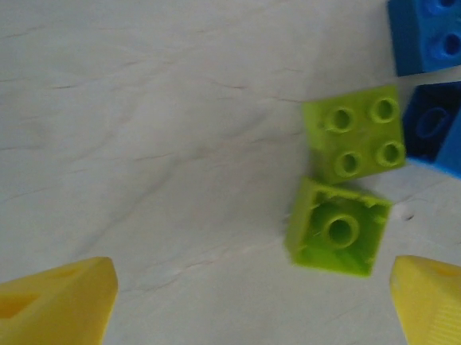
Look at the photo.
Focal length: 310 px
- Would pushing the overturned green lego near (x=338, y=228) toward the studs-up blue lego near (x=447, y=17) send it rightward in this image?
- yes
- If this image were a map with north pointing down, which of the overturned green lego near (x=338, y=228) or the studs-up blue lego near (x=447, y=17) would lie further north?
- the overturned green lego
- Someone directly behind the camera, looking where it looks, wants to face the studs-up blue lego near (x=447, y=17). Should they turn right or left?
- right
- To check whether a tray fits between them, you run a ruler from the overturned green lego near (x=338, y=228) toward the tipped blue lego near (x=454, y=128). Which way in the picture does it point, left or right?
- right
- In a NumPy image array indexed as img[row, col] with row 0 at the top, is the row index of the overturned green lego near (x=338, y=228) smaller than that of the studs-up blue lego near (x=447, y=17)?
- no
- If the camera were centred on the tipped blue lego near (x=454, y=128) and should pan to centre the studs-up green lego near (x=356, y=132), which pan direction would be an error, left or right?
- right
